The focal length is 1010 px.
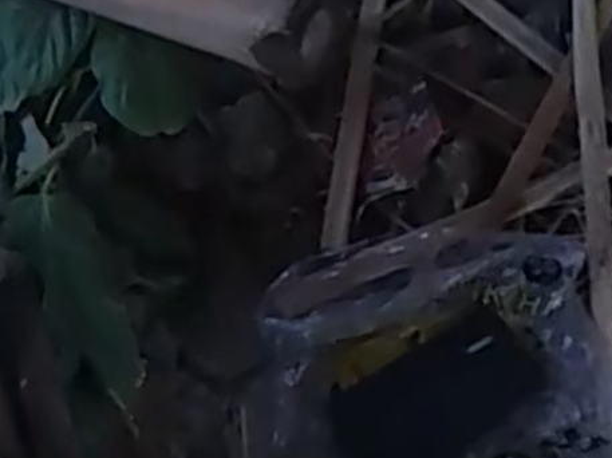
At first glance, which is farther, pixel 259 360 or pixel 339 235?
pixel 339 235

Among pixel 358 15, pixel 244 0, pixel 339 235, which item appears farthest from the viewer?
pixel 358 15

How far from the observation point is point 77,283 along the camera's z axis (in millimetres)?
671

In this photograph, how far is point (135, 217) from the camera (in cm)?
77.9

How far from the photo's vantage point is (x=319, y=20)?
605 millimetres

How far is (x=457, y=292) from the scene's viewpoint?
0.811m

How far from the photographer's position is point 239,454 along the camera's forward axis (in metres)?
0.757

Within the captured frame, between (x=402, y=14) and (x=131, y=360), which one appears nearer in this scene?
(x=131, y=360)

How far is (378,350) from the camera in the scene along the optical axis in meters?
0.800

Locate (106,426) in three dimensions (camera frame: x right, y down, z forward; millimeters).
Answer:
(-129, 128, 645)

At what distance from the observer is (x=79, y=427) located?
64.9cm

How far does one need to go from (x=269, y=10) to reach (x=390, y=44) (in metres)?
0.366

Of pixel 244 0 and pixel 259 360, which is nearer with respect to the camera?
pixel 244 0

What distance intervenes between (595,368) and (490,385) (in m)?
0.079

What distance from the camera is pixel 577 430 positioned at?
2.506ft

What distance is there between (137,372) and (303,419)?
6.42 inches

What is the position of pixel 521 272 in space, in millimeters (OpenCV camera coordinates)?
(169, 35, 823)

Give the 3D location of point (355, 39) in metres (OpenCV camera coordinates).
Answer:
(0.044, -0.174, 0.945)

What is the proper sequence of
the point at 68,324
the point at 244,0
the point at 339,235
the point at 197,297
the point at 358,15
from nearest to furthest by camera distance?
the point at 244,0 < the point at 68,324 < the point at 197,297 < the point at 339,235 < the point at 358,15

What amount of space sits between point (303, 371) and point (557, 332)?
0.203 m

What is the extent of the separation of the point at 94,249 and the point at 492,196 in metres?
0.370

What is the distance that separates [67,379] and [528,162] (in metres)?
0.453

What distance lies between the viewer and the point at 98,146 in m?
0.729
